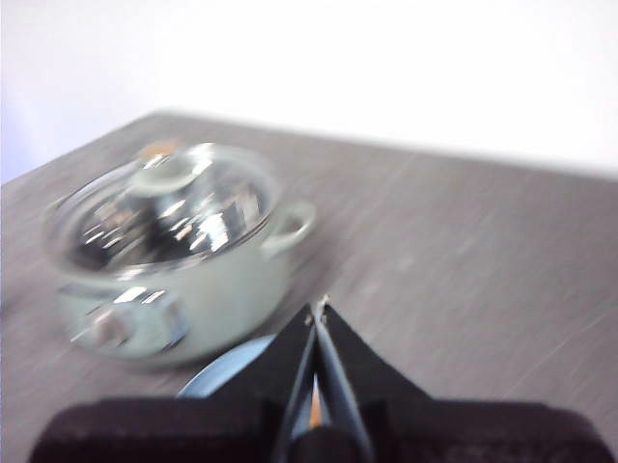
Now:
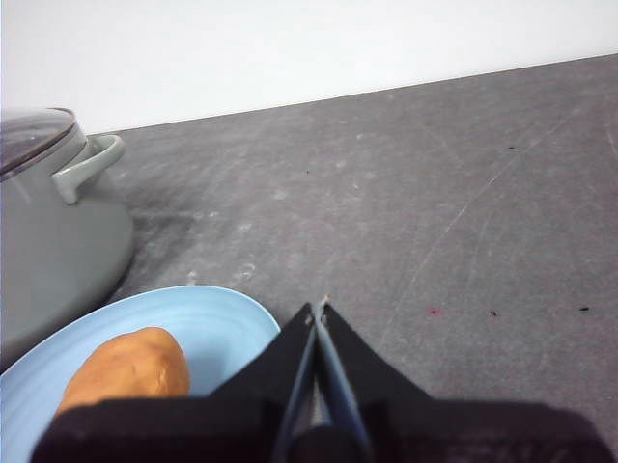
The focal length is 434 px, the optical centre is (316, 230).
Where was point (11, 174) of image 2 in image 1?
[240, 243]
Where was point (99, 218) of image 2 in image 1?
[279, 268]
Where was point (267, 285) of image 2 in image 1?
[386, 354]
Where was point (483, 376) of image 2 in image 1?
out of view
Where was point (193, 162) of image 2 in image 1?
[336, 193]
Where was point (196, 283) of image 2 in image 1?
hidden
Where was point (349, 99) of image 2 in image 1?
[487, 162]
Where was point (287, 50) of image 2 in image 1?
[442, 104]
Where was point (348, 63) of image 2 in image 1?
[496, 129]
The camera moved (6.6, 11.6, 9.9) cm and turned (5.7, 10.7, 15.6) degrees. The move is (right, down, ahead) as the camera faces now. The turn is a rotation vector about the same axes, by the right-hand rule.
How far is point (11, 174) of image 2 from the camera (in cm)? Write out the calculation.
Same point in image 1: (240, 243)
Lens distortion: small
Without the rotation = (240, 243) rotated by (-5.7, -10.7, -15.6) degrees = (165, 321)
Disparity in x = 165 − 11 = 154 px
Pixels from centre = 165 − 316 = -151 px
Depth = (focal length × move right − pixels from centre × move ahead) / disparity = (434 × 6.6 − (-151) × 9.9) / 154 = (2864.4 − (-1494.9)) / 154 = 4359.3 / 154 = 28.3 cm
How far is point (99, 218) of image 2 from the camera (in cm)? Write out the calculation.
Same point in image 1: (279, 268)
Lens distortion: small
Without the rotation = (279, 268) rotated by (-5.7, -10.7, -15.6) degrees = (213, 334)
Disparity in y = 334 − 218 = 116 px
Pixels from centre = 334 − 230 = 104 px
Depth = (focal length × move down − pixels from centre × move ahead) / disparity = (434 × 11.6 − 104 × 9.9) / 116 = (5034.4 − 1029.6) / 116 = 4004.8 / 116 = 34.5 cm
